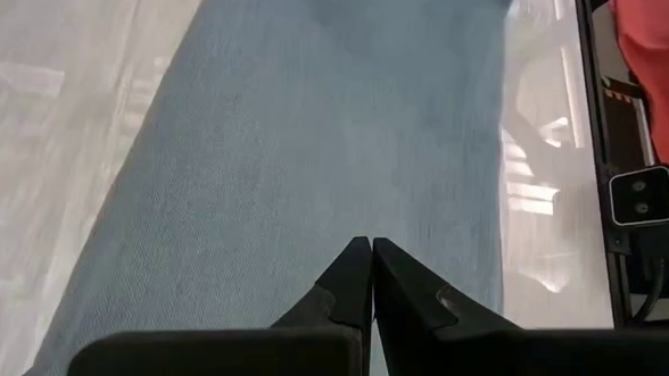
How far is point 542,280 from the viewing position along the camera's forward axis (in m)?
0.28

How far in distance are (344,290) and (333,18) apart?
0.779 feet

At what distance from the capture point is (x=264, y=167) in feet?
0.71

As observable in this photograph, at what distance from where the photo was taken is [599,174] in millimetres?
332

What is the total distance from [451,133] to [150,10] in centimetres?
21.5

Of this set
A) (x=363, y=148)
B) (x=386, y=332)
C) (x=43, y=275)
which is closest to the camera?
(x=386, y=332)

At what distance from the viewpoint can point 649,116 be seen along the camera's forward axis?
70.05 inches

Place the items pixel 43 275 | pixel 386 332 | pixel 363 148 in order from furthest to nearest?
pixel 363 148 > pixel 43 275 > pixel 386 332

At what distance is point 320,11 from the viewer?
26.1cm

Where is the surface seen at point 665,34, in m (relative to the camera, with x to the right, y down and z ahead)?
(1.613, -0.749, 1.780)

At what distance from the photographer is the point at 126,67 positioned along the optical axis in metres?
0.21

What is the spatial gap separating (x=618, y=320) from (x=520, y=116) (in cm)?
18.6

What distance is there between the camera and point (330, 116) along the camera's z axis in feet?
0.79

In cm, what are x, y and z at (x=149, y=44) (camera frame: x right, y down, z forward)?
(-10.9, -8.5, 21.8)

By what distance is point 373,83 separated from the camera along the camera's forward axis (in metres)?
0.26

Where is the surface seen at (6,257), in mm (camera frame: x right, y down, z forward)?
(-153, 32, 170)

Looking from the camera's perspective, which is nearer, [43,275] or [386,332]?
[386,332]

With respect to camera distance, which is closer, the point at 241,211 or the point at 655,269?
the point at 241,211

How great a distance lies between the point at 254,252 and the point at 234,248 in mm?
11

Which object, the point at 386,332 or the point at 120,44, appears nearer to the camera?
the point at 386,332

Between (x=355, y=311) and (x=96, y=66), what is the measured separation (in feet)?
0.71

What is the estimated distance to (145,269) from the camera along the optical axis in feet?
0.60

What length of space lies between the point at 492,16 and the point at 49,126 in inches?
13.43
